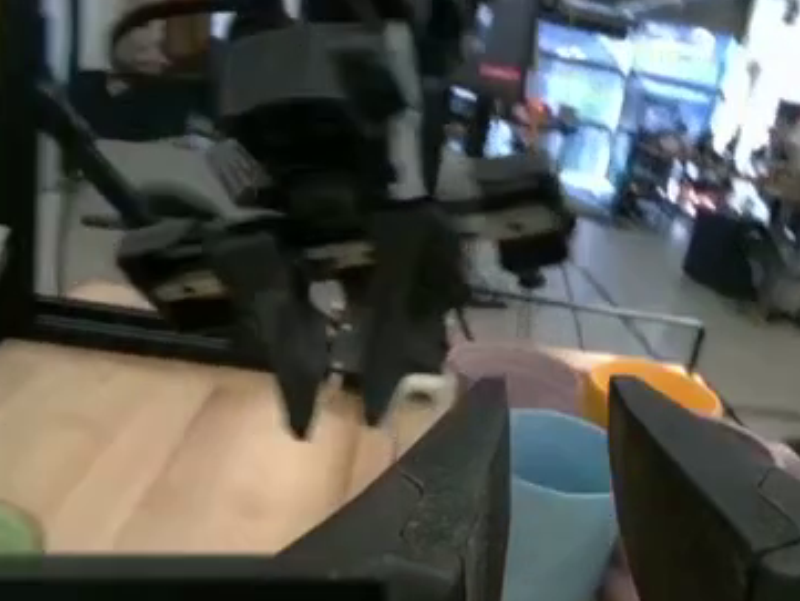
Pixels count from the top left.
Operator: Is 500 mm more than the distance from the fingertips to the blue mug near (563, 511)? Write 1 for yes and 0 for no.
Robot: 1
